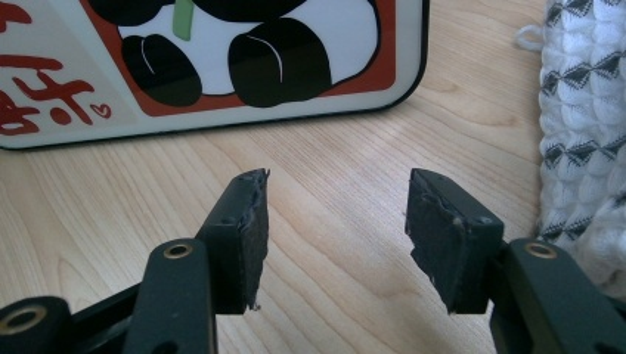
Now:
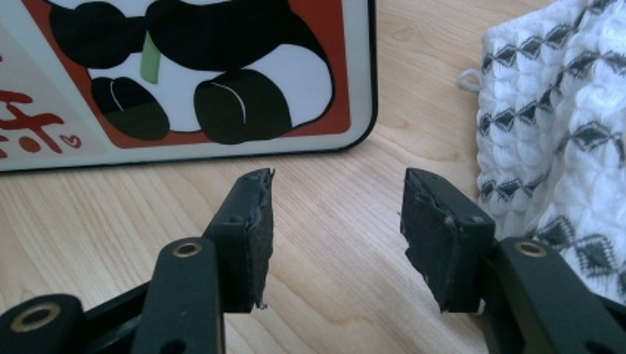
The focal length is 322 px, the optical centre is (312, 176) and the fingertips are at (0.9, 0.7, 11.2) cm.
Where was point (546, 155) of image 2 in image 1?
out of view
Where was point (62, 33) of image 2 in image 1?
out of view
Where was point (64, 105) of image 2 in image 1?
[94, 70]
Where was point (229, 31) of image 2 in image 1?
out of view
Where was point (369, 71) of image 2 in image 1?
[421, 13]
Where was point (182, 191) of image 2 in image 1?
[215, 160]
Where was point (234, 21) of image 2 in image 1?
out of view
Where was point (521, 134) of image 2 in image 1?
[599, 90]
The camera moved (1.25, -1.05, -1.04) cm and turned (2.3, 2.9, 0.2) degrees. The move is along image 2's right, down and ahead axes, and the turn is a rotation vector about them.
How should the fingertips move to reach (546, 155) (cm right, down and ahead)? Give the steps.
Match in image 1: out of view, so can't triangulate
Estimated depth ≈ 13.2 cm
Right of the camera = (x − centre x) × depth / focal length = (546 − 312) × 13.2 / 322 = 9.6 cm
Down from the camera = (y − centre y) × depth / focal length = (155 − 176) × 13.2 / 322 = -0.9 cm
Offset = (right, down, depth) − fingertips = (9.6, -0.9, 13.2) − (0.9, 0.7, 11.2) = (8.7, -1.6, 2.0) cm
Between the fingers? no
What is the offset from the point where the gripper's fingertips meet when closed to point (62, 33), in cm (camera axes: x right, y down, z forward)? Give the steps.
Match in image 1: out of view, so can't triangulate
Estimated depth ≈ 14.7 cm
Right of the camera = (x − centre x) × depth / focal length = (62 − 312) × 14.7 / 322 = -11.4 cm
Down from the camera = (y − centre y) × depth / focal length = (33 − 176) × 14.7 / 322 = -6.5 cm
Offset = (right, down, depth) − fingertips = (-11.4, -6.5, 14.7) − (0.9, 0.7, 11.2) = (-12.3, -7.2, 3.5) cm
Between the fingers? no
